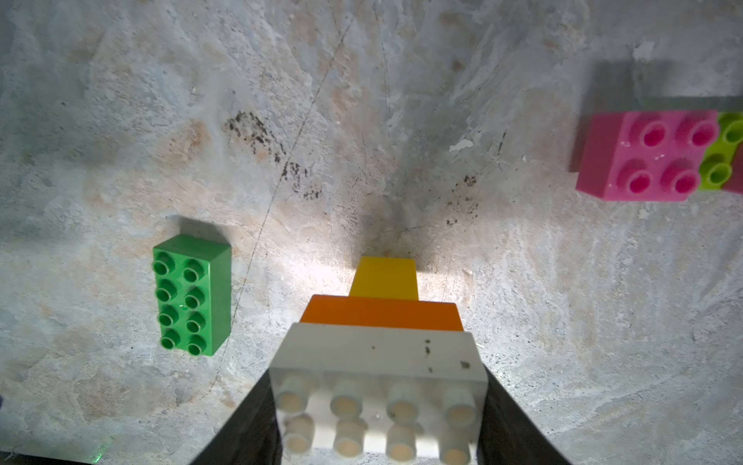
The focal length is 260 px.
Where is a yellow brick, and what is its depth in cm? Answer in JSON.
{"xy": [384, 277], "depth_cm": 13.3}
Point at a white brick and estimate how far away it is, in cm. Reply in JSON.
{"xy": [377, 354], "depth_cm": 8.2}
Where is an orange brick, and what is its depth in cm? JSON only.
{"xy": [382, 314], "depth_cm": 10.2}
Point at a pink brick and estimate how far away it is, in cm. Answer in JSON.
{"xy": [642, 157], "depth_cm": 10.1}
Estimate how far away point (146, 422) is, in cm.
21.2
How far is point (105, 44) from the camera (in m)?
0.124
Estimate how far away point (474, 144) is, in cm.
13.0
